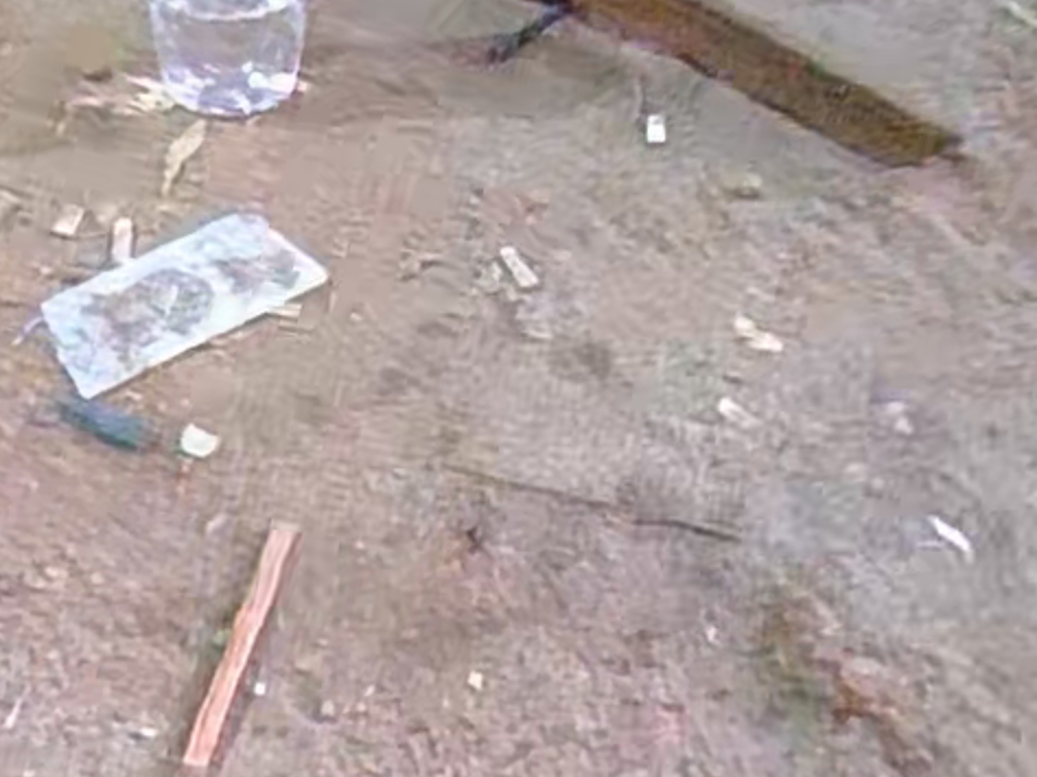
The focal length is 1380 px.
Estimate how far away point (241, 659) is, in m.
0.512
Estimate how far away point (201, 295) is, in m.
0.670
